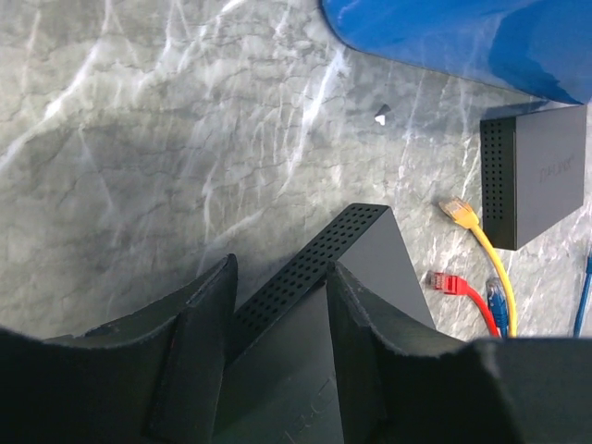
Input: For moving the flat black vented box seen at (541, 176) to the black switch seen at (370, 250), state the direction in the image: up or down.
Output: down
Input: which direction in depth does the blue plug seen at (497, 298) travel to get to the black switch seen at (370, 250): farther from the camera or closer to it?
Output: closer
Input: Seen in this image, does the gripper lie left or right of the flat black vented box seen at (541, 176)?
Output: left
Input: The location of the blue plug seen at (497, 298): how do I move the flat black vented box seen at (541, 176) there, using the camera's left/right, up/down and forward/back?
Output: 27 millimeters left, 101 millimeters down, 15 millimeters forward
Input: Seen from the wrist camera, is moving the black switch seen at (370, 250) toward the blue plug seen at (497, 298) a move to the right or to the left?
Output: right
